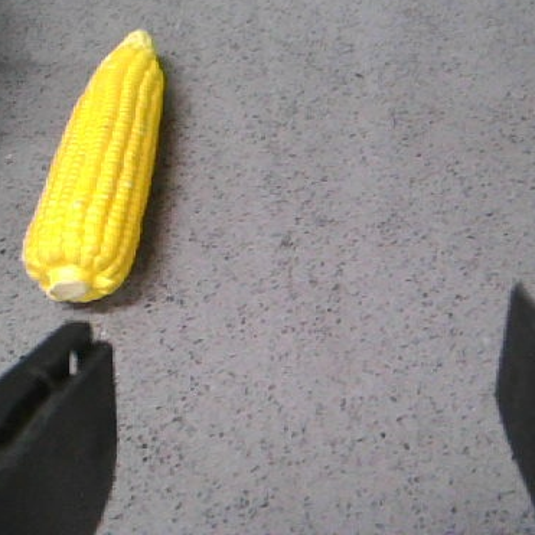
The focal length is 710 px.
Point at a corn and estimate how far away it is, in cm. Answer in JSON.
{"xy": [82, 232], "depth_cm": 31.3}
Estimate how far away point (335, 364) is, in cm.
31.4
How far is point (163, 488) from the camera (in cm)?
28.4
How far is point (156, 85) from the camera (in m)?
0.399
